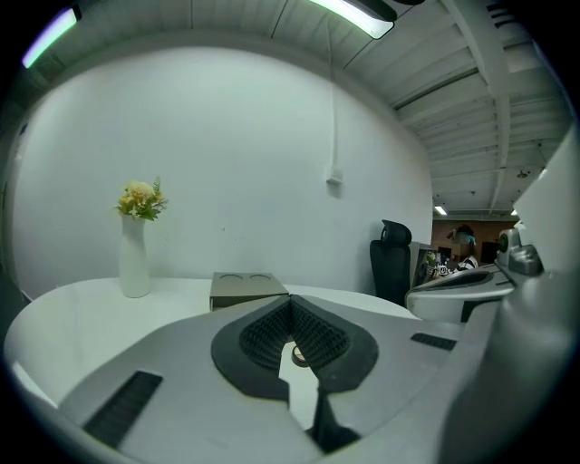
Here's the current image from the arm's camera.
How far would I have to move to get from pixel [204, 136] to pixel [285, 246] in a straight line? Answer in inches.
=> 25.1 inches
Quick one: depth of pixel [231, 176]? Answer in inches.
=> 21.2 inches
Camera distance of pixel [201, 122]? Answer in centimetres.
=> 46.8 centimetres
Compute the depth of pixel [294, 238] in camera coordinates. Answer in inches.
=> 25.8 inches
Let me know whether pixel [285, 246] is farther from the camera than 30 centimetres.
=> yes
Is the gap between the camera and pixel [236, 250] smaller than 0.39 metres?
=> no
